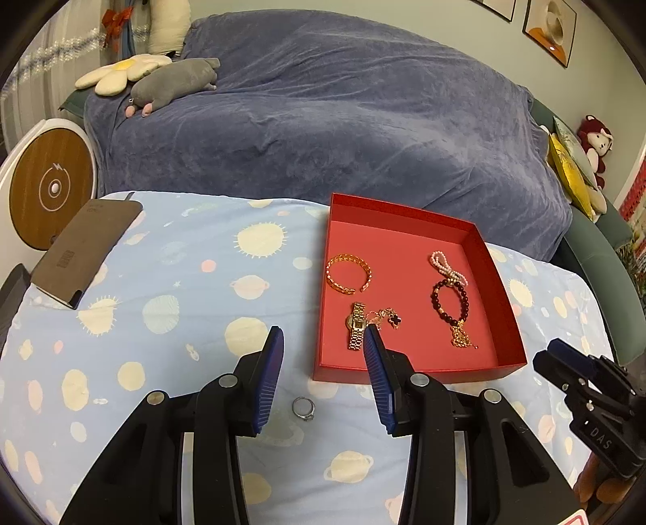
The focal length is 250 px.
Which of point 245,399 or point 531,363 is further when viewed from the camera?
point 531,363

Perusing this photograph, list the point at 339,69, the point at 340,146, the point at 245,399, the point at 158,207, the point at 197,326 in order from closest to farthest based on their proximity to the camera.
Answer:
the point at 245,399, the point at 197,326, the point at 158,207, the point at 340,146, the point at 339,69

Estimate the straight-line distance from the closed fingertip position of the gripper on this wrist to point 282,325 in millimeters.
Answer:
131

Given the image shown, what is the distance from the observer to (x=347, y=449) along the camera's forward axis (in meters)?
0.182

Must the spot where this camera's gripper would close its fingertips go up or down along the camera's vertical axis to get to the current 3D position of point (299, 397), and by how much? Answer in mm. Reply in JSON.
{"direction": "down", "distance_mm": 80}

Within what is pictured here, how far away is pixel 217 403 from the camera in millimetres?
64

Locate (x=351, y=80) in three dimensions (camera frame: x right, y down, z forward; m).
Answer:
(0.113, -0.813, 0.836)

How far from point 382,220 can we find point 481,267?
16.9 cm

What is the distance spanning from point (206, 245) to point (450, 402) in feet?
1.044

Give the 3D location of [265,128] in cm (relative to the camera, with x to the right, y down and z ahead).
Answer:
(-18.2, -44.4, 67.1)

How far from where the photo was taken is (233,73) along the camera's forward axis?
0.878m

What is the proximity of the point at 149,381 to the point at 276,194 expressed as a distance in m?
0.710

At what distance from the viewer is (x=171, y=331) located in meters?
0.222

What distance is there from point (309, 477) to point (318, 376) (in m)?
0.096

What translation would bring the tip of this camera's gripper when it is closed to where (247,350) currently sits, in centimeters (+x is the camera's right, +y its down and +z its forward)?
(-7.5, 4.3, 9.8)

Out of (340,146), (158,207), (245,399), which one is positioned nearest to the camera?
(245,399)

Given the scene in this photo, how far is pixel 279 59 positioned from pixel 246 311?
46.09 inches

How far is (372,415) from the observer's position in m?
0.205

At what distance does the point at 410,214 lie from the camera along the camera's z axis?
1.153 ft

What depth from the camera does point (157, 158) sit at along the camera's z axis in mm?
687

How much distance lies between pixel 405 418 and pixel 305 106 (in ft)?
3.119

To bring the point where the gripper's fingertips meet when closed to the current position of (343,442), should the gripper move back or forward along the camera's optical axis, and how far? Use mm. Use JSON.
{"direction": "forward", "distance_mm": 55}

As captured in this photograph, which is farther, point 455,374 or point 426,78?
point 426,78

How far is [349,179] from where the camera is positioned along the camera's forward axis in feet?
2.457

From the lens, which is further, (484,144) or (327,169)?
(484,144)

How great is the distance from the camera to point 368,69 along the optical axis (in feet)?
2.687

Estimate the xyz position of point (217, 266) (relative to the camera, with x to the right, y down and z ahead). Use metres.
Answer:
(-0.131, -0.006, 0.286)
